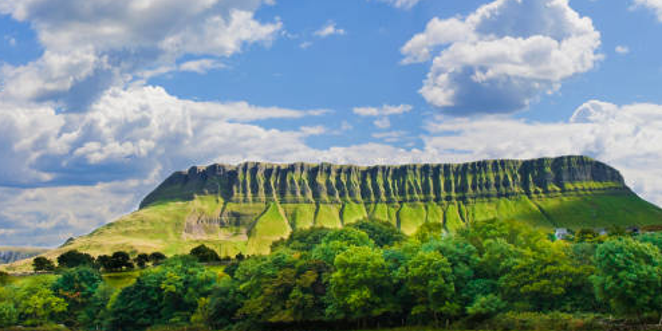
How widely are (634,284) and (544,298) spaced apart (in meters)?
14.2

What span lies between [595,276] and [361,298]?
31.5 meters

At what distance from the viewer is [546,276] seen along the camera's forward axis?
74064 millimetres

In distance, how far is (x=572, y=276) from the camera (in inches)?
2891

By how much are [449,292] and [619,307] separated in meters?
21.6

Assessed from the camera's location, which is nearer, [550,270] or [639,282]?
[639,282]

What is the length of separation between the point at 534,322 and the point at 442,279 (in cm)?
1679

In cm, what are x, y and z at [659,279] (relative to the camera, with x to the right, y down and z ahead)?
(3693, 1279, 6029)

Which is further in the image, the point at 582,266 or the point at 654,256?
the point at 582,266

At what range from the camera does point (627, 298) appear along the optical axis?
62.1m

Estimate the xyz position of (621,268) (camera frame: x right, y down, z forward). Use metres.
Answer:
(33.92, 12.07, 63.02)

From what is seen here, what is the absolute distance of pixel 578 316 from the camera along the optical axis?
62.3m

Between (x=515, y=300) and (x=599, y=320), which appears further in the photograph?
(x=515, y=300)

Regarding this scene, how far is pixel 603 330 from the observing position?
185 ft

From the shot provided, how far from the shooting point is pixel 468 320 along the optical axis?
71669 mm

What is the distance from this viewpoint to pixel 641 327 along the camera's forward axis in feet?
180

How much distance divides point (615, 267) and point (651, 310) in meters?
5.82

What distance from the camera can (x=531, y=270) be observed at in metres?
75.6

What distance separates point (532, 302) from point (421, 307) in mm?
15082

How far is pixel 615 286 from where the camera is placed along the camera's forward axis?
2422 inches

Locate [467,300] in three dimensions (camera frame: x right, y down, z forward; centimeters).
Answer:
(1916, 1902, 7698)
